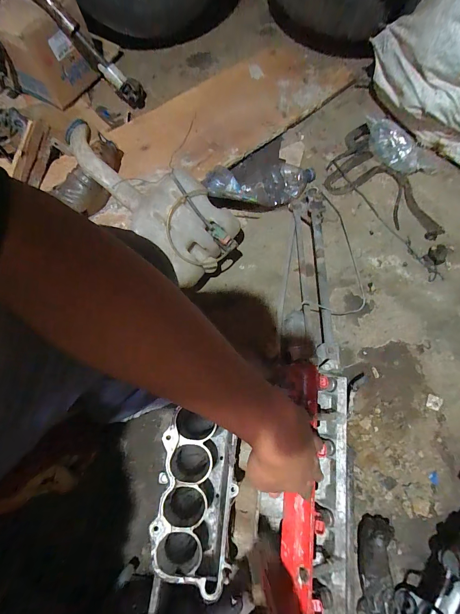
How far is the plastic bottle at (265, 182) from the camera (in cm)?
73.6
